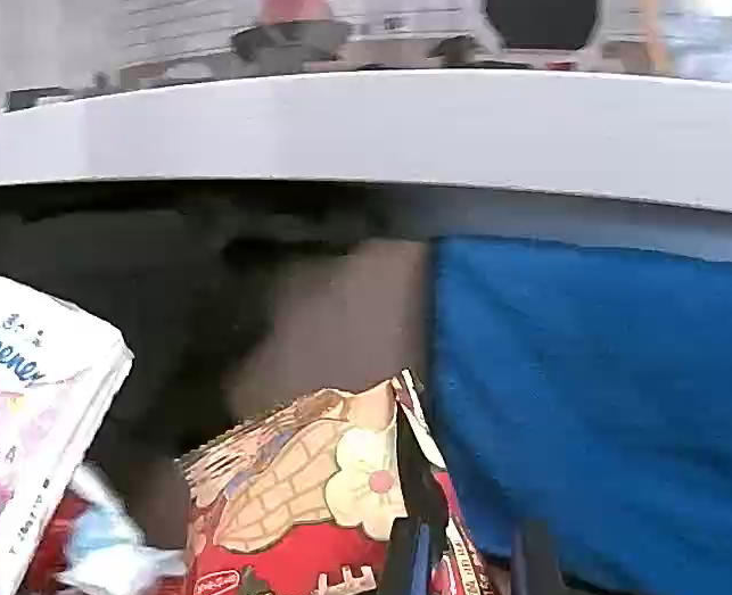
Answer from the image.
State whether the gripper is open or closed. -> It looks open.
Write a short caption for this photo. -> A robot gripper reaches toward a red snack bag decorated with a peanut and a flower.
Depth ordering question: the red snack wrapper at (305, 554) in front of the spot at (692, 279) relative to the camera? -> yes
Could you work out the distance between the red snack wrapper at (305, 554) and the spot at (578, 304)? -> I'd say 21.1 cm.
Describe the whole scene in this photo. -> A red and tan snack bag with a peanut and a pale flower printed on it sits at the bottom of the view, near the dark gripper tips. A white printed package is on the left and a blue fabric-like surface is on the right. Behind them, a white ledge runs across the view with blurry items above it.
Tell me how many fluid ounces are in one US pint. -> One US pint contains 16 US fluid ounces.
